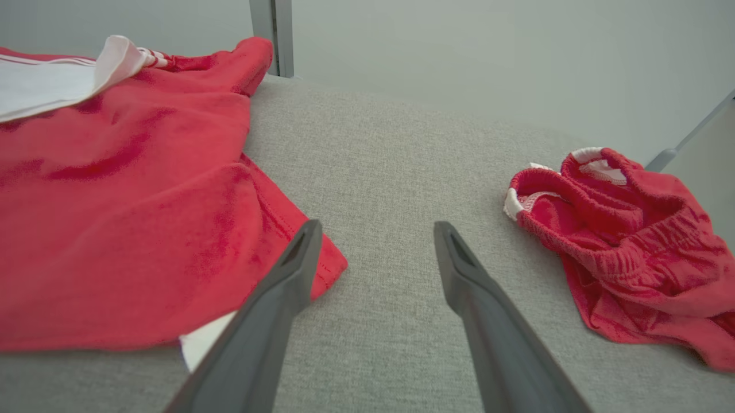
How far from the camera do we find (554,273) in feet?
0.61

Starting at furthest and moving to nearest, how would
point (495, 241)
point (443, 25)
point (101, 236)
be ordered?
point (443, 25) → point (495, 241) → point (101, 236)

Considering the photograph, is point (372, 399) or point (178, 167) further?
point (178, 167)

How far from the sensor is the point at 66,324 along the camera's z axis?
0.10m

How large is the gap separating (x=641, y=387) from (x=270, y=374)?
0.20 meters

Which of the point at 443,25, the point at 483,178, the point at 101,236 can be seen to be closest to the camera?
the point at 101,236

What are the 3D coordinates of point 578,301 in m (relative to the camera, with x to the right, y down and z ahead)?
(0.131, 0.059, 0.171)

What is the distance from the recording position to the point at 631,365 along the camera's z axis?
0.501 feet

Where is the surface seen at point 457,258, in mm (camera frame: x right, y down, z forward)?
(28, 16, 85)

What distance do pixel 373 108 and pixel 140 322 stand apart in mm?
267

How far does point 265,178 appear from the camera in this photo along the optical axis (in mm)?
193

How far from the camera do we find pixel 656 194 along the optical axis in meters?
0.16

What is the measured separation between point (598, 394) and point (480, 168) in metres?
0.17

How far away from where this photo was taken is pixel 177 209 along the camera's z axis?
0.413ft

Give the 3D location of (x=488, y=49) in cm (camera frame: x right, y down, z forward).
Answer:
(24.2, -30.9, 55.0)

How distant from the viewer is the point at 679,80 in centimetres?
55.6

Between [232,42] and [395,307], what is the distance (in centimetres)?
63.7

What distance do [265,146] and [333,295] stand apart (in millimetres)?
133

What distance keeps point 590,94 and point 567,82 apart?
65 millimetres

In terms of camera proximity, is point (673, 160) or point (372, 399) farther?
point (673, 160)

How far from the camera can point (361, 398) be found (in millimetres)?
124

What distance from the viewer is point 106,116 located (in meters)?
0.20

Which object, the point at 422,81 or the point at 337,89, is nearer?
the point at 337,89
